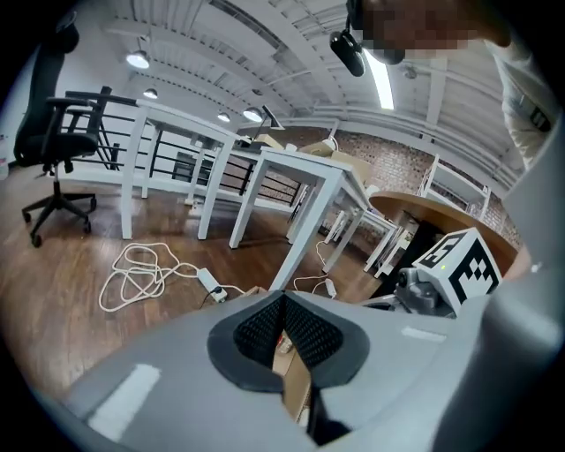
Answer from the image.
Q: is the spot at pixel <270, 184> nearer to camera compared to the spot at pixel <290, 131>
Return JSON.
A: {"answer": true}
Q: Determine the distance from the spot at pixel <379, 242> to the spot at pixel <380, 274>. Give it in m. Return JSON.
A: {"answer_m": 0.62}
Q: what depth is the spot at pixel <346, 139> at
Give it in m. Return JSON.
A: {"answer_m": 2.53}
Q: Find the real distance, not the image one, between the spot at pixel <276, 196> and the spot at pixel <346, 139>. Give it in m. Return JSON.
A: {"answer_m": 2.09}
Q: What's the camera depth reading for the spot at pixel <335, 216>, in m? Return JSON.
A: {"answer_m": 2.71}
